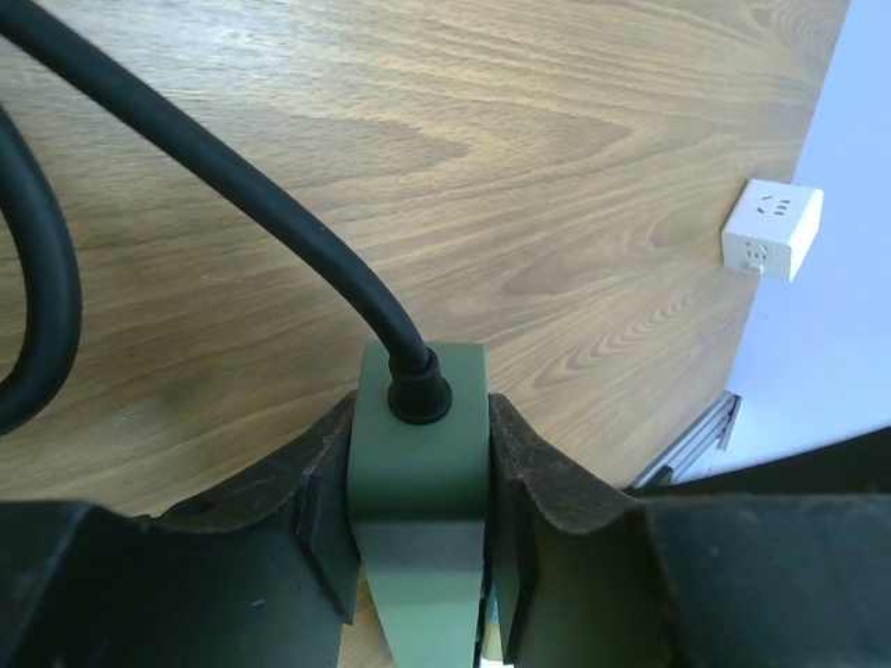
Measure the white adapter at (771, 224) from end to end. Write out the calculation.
True span ~ 7.7 cm
Endpoints: (761, 273), (780, 183)
Apparent span = sqrt((780 - 761)**2 + (273 - 183)**2) = 92 px
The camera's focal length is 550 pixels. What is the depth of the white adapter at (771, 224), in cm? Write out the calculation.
Depth = focal length * true span / apparent span = 550 * 7.7 / 92 = 46.0 cm
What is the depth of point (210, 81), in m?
0.130
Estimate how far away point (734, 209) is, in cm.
47.1
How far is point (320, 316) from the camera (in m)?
0.180
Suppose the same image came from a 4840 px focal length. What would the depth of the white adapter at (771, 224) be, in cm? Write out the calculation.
Depth = focal length * true span / apparent span = 4840 * 7.7 / 92 = 405.1 cm
